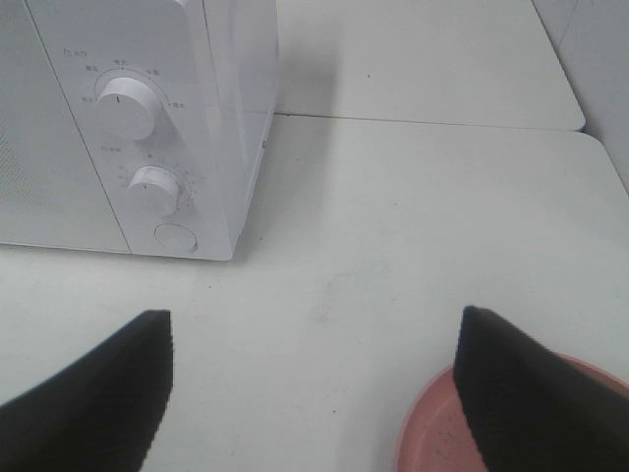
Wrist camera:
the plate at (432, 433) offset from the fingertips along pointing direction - 173 mm
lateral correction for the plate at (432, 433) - right
